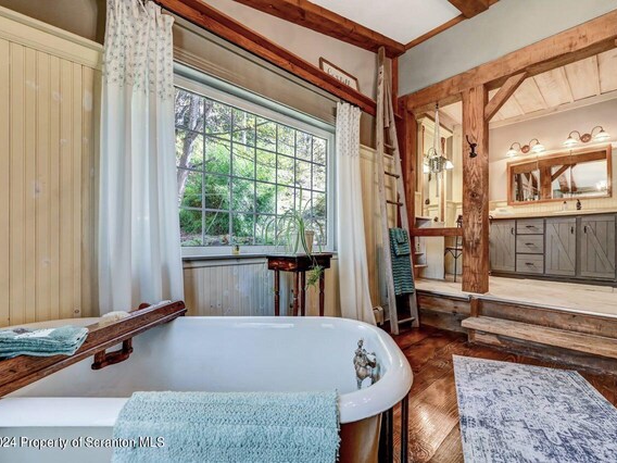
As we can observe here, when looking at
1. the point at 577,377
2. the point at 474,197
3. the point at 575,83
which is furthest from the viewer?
the point at 575,83

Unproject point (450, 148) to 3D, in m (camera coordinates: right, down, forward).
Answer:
(2.47, -1.44, 4.94)

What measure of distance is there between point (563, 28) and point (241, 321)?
10.6ft

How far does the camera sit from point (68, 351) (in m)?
0.86

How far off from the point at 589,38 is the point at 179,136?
3.08 m

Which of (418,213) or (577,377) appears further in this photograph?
(418,213)

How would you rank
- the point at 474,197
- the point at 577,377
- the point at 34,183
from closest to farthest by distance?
the point at 34,183 < the point at 577,377 < the point at 474,197

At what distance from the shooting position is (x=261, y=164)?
7.39 feet

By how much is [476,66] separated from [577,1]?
0.76 m

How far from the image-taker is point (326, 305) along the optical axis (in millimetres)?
2561

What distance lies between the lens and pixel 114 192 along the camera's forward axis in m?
1.38

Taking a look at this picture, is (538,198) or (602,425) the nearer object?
(602,425)

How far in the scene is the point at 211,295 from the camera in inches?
72.5

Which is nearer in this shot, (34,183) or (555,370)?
(34,183)

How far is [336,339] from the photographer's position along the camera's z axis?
128cm

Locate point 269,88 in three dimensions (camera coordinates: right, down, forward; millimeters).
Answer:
(-276, -1047, 2157)

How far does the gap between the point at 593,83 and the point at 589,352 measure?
11.8 ft

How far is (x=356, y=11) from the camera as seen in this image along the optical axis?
2.49 m

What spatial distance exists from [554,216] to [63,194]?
4.96 metres

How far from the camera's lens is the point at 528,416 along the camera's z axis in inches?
55.2

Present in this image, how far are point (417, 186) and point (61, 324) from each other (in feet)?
11.2

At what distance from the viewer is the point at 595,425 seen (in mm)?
1322

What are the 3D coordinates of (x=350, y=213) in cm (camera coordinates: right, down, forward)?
(38, -16, 257)
